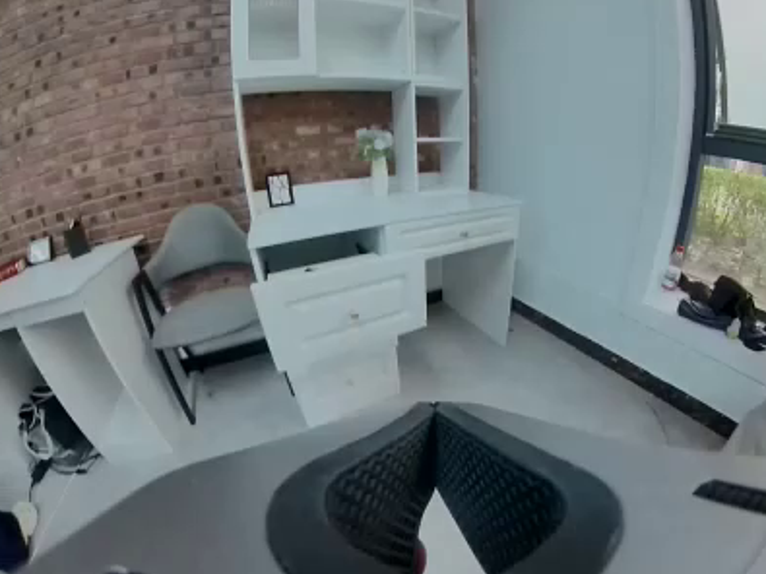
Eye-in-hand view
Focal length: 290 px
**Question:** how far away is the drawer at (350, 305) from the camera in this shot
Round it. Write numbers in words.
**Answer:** Sixty-two centimetres.

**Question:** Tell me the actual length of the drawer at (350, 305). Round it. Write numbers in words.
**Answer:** Thirty-six centimetres.

